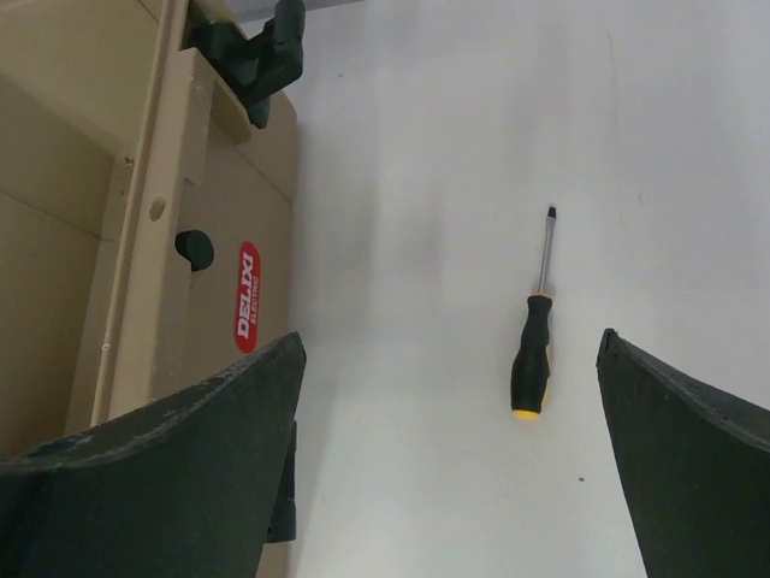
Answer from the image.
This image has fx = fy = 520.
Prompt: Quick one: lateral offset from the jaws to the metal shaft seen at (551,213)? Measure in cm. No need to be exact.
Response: About 7 centimetres to the right, I think.

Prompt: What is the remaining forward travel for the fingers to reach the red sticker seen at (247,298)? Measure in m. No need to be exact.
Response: I'd say 0.13 metres.

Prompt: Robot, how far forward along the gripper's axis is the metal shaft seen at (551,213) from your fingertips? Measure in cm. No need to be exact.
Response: About 21 centimetres.

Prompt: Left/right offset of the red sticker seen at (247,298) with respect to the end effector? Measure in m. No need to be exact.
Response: It's 0.14 metres to the left.

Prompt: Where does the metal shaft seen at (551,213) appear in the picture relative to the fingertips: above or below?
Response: The metal shaft seen at (551,213) appears above the fingertips in the picture.

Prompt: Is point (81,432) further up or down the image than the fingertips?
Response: In the image, point (81,432) appears further down.

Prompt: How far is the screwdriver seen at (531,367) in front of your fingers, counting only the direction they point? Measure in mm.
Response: Around 89 millimetres to go.

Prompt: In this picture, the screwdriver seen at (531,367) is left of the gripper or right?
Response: Confirmed: right.

